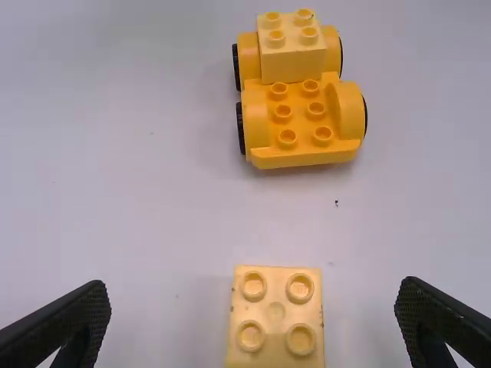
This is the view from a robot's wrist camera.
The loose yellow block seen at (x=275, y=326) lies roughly 0.6 in from the fingertips.
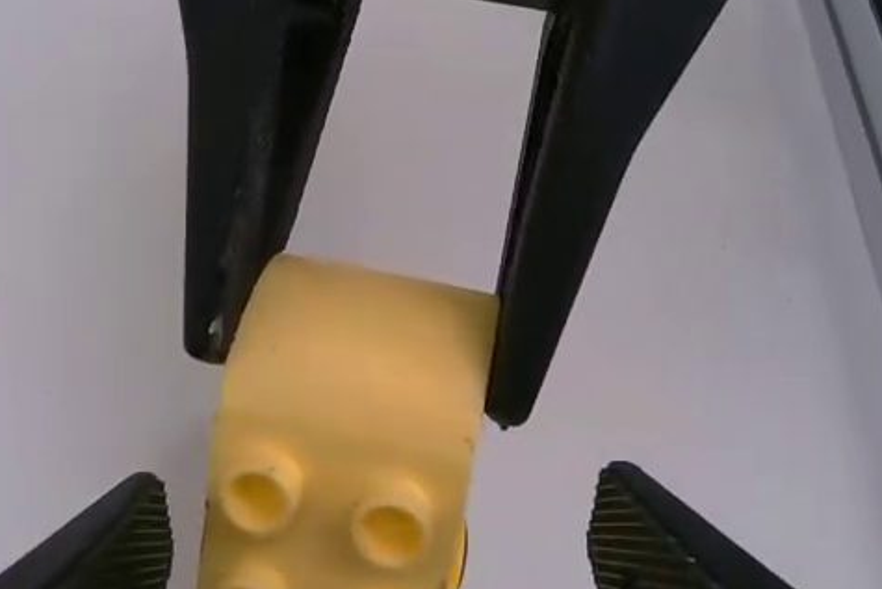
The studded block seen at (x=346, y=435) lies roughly 0.7 in from the fingertips.
